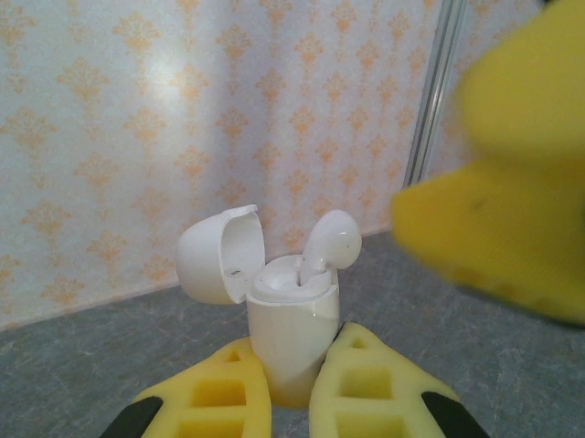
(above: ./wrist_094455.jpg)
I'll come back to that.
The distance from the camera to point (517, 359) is 54.5 centimetres.
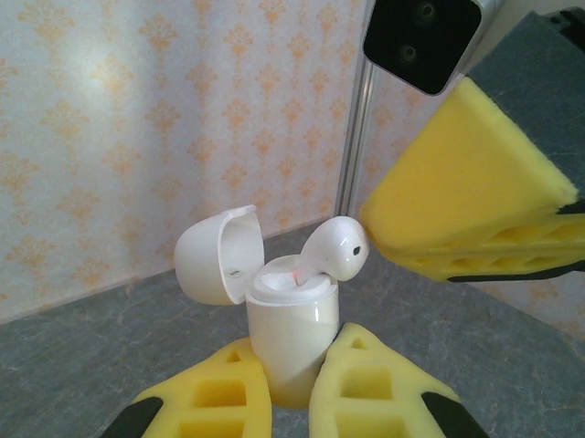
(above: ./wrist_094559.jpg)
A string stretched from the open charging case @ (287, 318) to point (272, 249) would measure 71.3 centimetres.
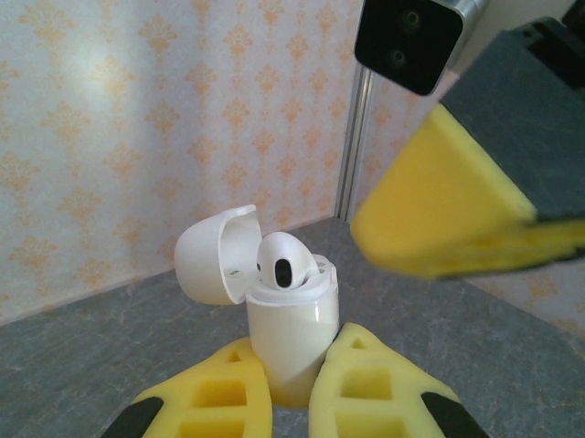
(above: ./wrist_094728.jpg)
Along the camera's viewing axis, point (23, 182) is 49.3 centimetres out.
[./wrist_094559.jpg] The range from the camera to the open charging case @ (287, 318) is 7.2 centimetres.
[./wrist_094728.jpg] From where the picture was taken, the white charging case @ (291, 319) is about 7.2 centimetres away.
